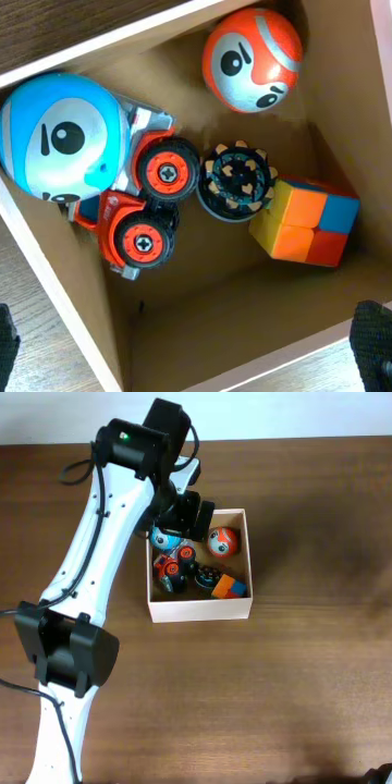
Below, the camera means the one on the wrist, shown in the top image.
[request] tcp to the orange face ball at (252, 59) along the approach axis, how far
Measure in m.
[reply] 0.133 metres
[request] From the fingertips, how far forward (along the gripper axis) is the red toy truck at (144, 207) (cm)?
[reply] 11.1 centimetres
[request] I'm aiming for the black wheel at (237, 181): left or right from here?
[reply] right
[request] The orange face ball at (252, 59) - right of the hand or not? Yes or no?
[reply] yes
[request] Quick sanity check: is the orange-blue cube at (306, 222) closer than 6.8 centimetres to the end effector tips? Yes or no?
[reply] no
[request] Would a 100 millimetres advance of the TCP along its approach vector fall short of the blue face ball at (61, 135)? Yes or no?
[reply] no
